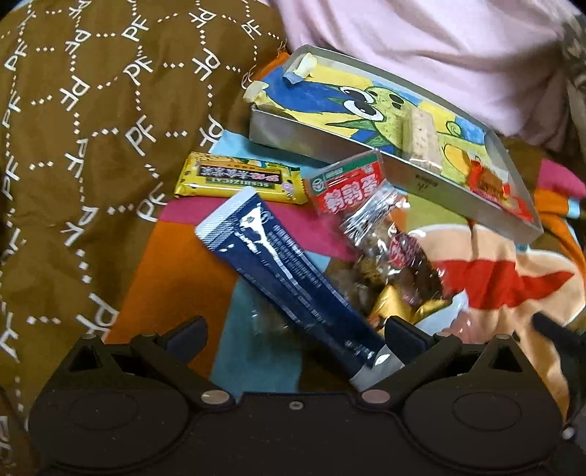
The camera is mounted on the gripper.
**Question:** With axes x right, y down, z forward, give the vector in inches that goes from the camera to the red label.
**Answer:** (1.6, -1.9, 7.7)

